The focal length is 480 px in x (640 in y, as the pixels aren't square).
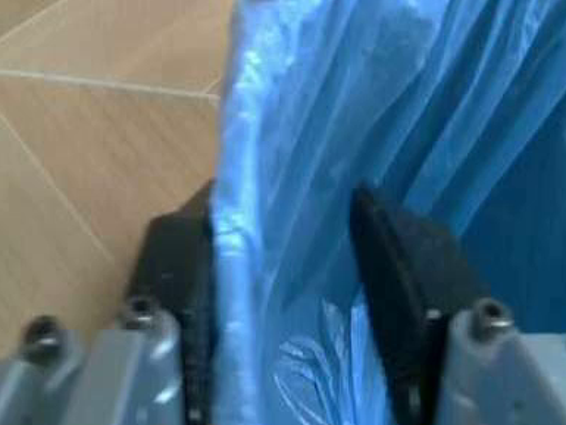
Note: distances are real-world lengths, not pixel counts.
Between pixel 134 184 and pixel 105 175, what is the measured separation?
0.023 m

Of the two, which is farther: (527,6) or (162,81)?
(162,81)

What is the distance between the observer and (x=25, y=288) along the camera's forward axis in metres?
0.311

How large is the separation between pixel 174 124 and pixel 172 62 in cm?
5.1

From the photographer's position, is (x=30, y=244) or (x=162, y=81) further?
(x=162, y=81)

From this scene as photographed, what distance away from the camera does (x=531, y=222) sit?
21.8 centimetres

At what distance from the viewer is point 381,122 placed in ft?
0.611

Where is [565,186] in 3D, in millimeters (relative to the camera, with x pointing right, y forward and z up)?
(118, 206, 8)

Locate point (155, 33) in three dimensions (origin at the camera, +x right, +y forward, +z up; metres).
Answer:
(-0.116, 0.423, 0.122)

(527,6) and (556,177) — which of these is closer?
(527,6)

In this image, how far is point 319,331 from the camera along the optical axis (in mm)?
316

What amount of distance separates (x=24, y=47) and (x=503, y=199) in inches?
14.56

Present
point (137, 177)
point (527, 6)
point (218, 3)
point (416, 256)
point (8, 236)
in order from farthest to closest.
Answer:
point (218, 3), point (137, 177), point (8, 236), point (527, 6), point (416, 256)

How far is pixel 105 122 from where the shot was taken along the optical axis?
0.375 metres

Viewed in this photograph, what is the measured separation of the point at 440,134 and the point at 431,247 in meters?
0.092

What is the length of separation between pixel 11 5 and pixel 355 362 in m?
0.362

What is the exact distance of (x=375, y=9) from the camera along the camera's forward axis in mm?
153

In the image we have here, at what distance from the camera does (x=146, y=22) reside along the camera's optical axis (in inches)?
16.74

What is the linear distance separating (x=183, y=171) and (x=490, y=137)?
0.240 m

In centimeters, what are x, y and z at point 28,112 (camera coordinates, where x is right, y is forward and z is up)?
(-20.1, 36.2, 5.9)

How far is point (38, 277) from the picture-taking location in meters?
0.316

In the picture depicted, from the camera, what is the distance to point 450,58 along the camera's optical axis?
177 mm

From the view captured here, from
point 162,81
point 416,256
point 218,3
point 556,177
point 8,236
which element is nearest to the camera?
point 416,256
